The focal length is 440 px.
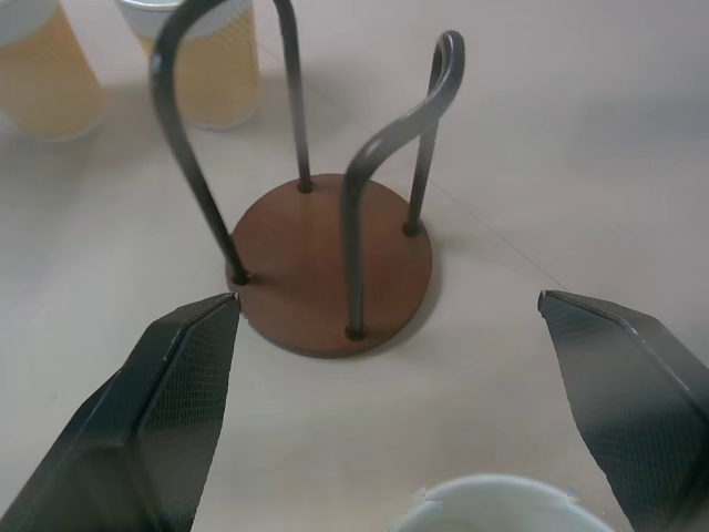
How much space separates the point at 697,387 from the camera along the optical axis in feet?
0.200

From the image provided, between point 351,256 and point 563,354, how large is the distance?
0.073 m

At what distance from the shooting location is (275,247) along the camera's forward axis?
225 millimetres

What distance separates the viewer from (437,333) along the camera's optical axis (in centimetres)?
21.1

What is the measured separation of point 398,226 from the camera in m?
0.233

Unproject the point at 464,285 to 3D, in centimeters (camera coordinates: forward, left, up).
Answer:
(22.4, -5.9, -1.0)

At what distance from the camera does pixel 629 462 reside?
0.226ft

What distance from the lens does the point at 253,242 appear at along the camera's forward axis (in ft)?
0.745

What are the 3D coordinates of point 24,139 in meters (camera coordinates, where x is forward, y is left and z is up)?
(0.275, 0.206, 0.081)

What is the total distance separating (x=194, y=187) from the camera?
5.82 inches

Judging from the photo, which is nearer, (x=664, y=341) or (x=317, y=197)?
(x=664, y=341)

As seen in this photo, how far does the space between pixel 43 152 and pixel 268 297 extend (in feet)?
0.603

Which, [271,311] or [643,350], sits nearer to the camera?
[643,350]

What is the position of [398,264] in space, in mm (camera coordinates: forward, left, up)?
(222, -25, 1)

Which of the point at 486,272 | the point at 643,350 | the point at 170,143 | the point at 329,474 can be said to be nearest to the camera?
the point at 643,350

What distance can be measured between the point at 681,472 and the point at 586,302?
3.4 centimetres

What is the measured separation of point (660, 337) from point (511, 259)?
166mm

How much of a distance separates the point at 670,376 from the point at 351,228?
0.283ft

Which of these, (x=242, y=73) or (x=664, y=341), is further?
(x=242, y=73)

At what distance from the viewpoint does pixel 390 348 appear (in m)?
0.207

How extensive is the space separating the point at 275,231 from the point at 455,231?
9.8 cm

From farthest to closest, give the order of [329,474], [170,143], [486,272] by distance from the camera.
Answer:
1. [486,272]
2. [329,474]
3. [170,143]

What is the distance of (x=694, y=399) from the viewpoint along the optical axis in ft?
0.195
